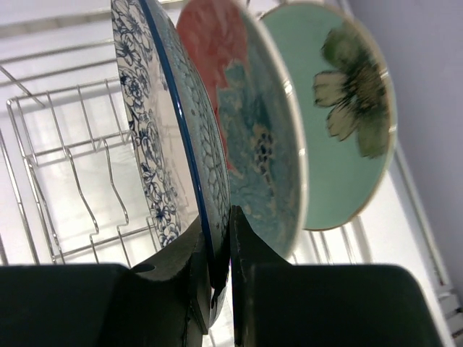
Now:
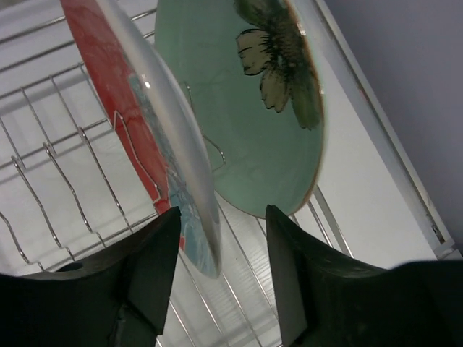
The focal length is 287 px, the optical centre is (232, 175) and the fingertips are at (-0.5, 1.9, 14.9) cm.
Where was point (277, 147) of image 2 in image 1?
[333, 169]
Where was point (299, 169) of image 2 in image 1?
[352, 190]
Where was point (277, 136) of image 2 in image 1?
[335, 160]
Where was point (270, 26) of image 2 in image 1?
[353, 73]
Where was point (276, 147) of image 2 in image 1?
[332, 169]
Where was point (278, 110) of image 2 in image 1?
[341, 138]
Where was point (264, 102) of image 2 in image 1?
[328, 130]
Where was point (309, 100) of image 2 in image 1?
[375, 135]
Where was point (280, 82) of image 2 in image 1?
[349, 116]
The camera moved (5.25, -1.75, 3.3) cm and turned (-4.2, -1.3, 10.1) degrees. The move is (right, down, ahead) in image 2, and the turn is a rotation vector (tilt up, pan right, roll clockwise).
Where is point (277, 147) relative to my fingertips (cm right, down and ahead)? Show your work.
Same point in image 1: (333, 169)
Lens distortion: small
Corrected for the turn = (333, 169) rotated by (4.2, 1.3, -10.1) degrees = (337, 129)
Shift in x = 337 - 277 = 60 px
Pixels from centre = 337 - 232 = 105 px
Depth = (focal length × move right - pixels from centre × move ahead) / shift = (287 × 5.25 - 105 × 3.3) / 60 = (1506.75 - 346.5) / 60 = 1160.25 / 60 = 19.3 cm
Right of the camera = (x - centre x) × depth / focal length = (277 - 232) × 19.3 / 287 = 3.0 cm
Down from the camera = (y - centre y) × depth / focal length = (147 - 175) × 19.3 / 287 = -1.9 cm
Offset = (right, down, depth) - fingertips = (3.0, -1.9, 19.3) - (-0.5, 1.9, 14.9) = (3.5, -3.8, 4.4) cm
Would closing now pinch that exact spot? no
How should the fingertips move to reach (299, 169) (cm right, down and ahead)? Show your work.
Same point in image 1: (352, 190)
Lens distortion: small
Corrected for the turn = (352, 190) rotated by (4.2, 1.3, -10.1) degrees = (359, 147)
Shift in x = 359 - 299 = 60 px
Pixels from centre = 359 - 232 = 127 px
Depth = (focal length × move right - pixels from centre × move ahead) / shift = (287 × 5.25 - 127 × 3.3) / 60 = (1506.75 - 419.1) / 60 = 1087.65 / 60 = 18.1 cm
Right of the camera = (x - centre x) × depth / focal length = (299 - 232) × 18.1 / 287 = 4.2 cm
Down from the camera = (y - centre y) × depth / focal length = (169 - 175) × 18.1 / 287 = -0.4 cm
Offset = (right, down, depth) - fingertips = (4.2, -0.4, 18.1) - (-0.5, 1.9, 14.9) = (4.7, -2.3, 3.2) cm
Would closing now pinch that exact spot? no
